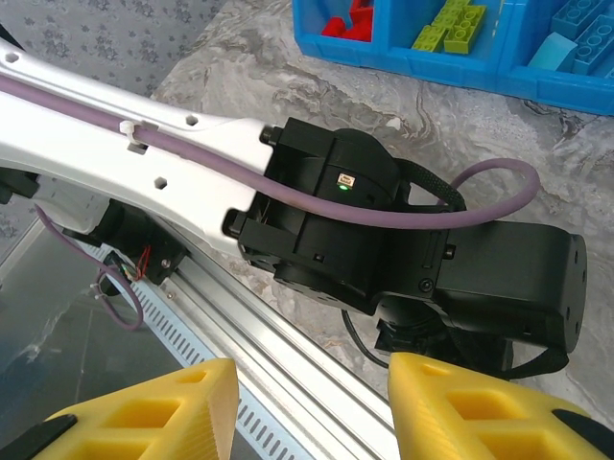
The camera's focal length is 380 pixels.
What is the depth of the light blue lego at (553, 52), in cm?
39.0
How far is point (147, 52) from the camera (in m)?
0.784
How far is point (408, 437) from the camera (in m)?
0.078
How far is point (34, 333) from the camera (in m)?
0.625
